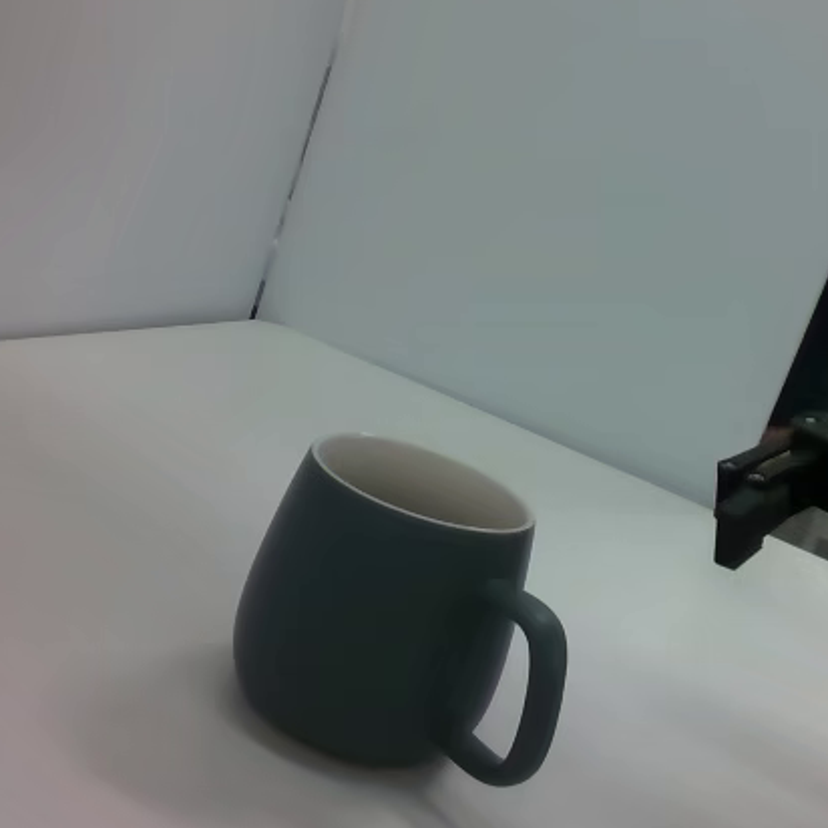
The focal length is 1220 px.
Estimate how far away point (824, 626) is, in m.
0.701
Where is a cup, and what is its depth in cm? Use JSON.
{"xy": [384, 605], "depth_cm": 38.5}
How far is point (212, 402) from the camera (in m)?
0.723
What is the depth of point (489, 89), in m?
0.904
